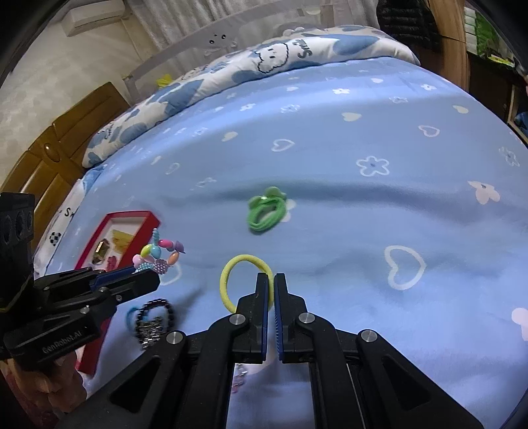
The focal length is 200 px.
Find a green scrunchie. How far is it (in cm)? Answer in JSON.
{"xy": [272, 203], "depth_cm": 22.0}
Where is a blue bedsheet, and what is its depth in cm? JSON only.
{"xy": [404, 236], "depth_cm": 14.8}
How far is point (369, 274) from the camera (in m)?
0.142
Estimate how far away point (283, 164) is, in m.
0.273
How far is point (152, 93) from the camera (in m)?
1.305
